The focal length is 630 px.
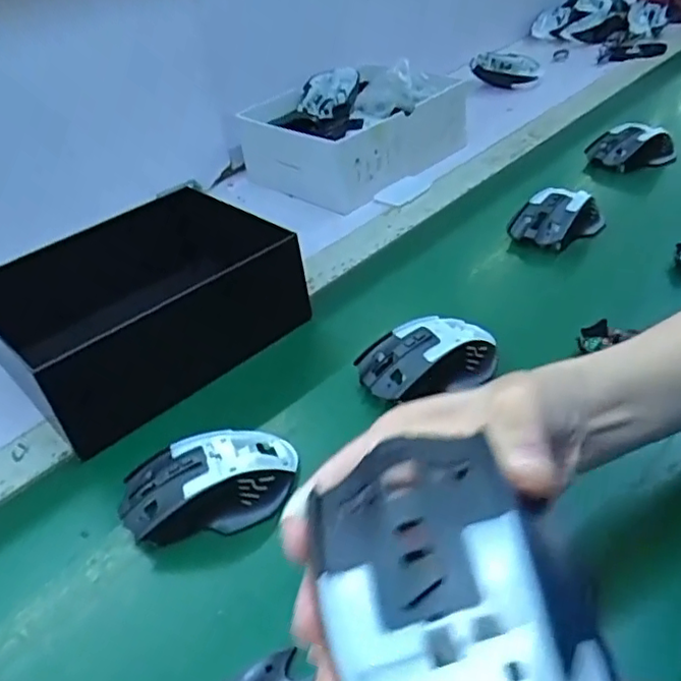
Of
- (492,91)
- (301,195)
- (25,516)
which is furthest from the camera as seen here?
(492,91)

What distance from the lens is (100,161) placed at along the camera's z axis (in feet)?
2.70

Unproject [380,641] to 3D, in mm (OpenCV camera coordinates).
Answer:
(9, 71, 149)

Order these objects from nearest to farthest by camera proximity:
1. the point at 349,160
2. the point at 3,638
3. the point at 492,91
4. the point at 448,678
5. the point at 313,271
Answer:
the point at 448,678
the point at 3,638
the point at 313,271
the point at 349,160
the point at 492,91

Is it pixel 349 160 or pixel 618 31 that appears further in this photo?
pixel 618 31

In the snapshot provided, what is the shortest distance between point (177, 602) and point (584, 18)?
122.6cm

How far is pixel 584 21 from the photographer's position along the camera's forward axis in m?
1.15

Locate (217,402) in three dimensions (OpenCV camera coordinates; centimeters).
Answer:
(-10.2, 5.2, 52.7)

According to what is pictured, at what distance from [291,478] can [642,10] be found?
45.74 inches

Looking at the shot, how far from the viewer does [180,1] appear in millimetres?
777

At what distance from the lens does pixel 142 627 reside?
1.250 ft

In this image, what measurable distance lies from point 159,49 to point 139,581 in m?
0.68

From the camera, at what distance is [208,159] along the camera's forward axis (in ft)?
2.80

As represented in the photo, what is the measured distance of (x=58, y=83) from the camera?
2.560ft

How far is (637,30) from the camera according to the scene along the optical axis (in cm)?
110.7

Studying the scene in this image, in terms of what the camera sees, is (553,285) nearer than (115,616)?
No

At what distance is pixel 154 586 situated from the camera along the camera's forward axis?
39.4 cm

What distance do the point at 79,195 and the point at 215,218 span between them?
0.34 meters

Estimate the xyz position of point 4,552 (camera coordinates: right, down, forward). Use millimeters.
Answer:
(-222, 140, 423)

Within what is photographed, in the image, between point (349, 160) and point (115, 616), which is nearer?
point (115, 616)

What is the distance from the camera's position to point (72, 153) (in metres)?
0.81

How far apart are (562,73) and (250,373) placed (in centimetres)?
79.1

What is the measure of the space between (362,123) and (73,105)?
365 millimetres
